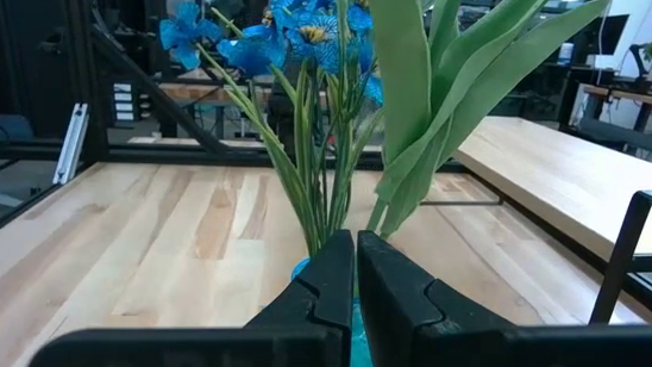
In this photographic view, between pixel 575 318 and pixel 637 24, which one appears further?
pixel 637 24

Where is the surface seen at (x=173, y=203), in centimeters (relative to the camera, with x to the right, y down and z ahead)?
(-22.5, 2.9, 56.9)

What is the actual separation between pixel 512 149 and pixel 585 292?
0.18 m

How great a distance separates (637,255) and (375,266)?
19.7 centimetres

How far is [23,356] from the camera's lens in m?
0.29

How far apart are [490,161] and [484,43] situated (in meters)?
0.25

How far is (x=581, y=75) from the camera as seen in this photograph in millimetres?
3545

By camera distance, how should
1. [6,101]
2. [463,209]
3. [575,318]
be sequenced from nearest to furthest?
[575,318] < [463,209] < [6,101]

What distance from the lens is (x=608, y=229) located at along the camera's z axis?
229 mm

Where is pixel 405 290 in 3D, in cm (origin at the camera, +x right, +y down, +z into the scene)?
(1.4, 1.9, 6.9)

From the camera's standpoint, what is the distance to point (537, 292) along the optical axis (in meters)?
0.42

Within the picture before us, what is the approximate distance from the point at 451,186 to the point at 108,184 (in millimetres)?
589

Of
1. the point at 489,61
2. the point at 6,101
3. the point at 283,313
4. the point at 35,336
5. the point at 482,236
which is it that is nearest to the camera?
the point at 283,313

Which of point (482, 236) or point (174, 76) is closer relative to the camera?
point (482, 236)

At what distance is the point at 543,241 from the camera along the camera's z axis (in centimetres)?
53.3

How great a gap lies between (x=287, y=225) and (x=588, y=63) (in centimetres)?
413.0

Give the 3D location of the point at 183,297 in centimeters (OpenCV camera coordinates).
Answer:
(-13.7, 11.0, 37.2)

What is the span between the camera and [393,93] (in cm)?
12.9

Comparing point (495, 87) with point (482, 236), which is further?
point (482, 236)

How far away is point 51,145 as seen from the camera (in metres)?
0.72

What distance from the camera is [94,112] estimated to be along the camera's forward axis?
0.67 metres

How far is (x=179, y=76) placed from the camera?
193.2 centimetres

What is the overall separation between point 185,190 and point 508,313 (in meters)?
0.48
